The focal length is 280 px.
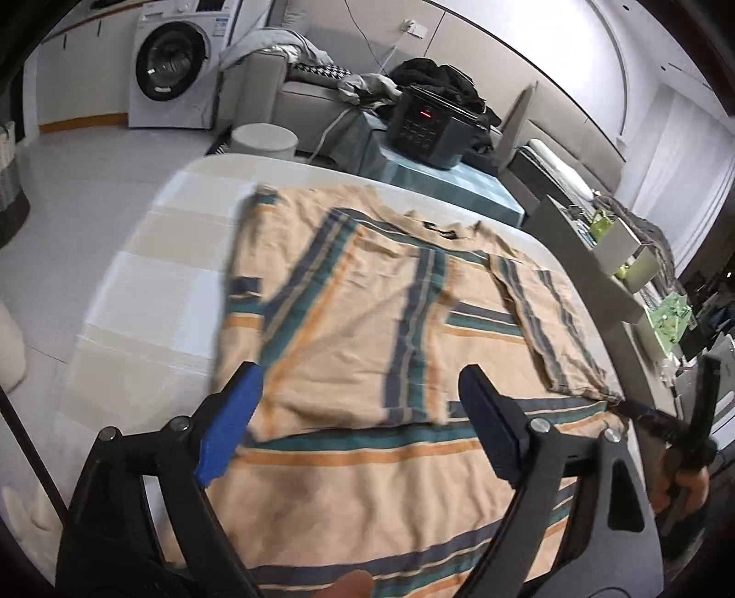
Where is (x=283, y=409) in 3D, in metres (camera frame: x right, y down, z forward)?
(-0.051, 0.078, 0.170)

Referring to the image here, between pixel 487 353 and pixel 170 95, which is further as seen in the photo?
pixel 170 95

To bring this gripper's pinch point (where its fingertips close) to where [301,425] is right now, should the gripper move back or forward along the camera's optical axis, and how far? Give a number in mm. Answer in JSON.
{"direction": "forward", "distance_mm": 39}

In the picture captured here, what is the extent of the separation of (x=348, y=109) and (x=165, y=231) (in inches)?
53.98

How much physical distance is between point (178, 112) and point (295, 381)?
1962 mm

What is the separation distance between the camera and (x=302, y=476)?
149 mm

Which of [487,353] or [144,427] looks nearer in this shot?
[144,427]

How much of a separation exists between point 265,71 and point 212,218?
131.7 centimetres

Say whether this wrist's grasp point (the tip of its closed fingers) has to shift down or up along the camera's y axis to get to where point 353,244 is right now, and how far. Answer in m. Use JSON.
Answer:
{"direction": "up", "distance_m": 0.084}

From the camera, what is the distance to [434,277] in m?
0.313

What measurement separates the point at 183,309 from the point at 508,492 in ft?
1.033

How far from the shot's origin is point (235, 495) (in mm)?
127

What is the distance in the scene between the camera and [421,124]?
850mm

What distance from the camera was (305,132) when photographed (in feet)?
4.342

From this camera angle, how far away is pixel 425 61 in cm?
155.7

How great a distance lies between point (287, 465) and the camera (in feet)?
0.493

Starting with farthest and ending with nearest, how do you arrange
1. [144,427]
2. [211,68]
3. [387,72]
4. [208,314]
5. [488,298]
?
1. [387,72]
2. [211,68]
3. [488,298]
4. [208,314]
5. [144,427]

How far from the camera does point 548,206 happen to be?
2.726 feet

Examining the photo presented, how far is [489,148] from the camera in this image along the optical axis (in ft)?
4.201

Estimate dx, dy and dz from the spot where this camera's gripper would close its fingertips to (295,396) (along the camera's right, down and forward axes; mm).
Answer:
(-43, 36, 46)

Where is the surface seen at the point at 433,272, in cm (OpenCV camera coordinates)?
(8.4, -2.0, 31.8)

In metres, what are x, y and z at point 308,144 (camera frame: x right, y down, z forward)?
(-0.280, -0.785, 1.369)

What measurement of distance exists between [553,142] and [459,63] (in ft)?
4.253

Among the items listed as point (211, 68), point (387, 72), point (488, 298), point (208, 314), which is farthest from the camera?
point (387, 72)

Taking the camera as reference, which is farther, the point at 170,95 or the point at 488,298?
the point at 170,95

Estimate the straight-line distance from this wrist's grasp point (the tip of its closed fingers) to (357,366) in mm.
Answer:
85

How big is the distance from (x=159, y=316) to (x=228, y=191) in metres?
0.193
